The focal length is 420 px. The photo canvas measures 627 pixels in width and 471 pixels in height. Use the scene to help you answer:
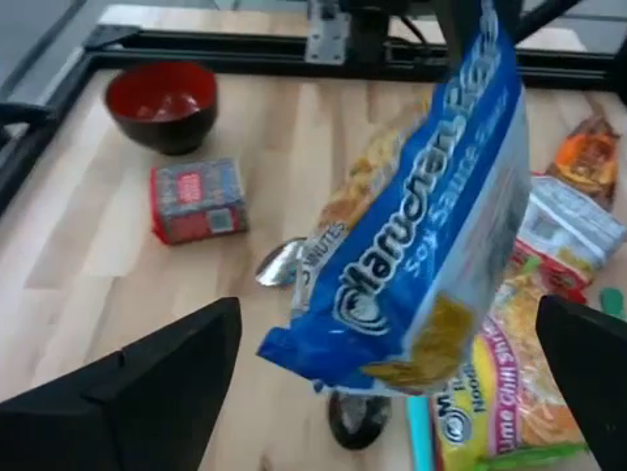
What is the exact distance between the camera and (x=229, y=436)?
305 millimetres

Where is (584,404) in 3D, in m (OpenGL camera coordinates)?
(0.057, -0.036, -0.083)

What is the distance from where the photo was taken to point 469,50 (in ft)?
0.34

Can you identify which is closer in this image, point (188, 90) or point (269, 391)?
point (269, 391)

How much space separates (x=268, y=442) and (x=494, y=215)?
257 mm

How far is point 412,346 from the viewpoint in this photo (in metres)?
0.10

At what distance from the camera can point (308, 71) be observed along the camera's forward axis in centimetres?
58.3

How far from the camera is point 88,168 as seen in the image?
18.76 inches

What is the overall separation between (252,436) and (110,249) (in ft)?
0.72

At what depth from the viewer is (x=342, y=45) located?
0.59 m

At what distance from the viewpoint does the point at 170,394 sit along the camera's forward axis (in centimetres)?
7.6

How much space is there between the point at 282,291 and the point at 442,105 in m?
0.29

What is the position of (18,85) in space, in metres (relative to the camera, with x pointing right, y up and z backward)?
(-1.409, 0.719, -2.160)

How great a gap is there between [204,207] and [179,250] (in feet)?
0.18

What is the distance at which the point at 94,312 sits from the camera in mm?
369

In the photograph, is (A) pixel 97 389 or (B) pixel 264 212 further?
(B) pixel 264 212

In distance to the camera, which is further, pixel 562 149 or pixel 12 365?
pixel 562 149
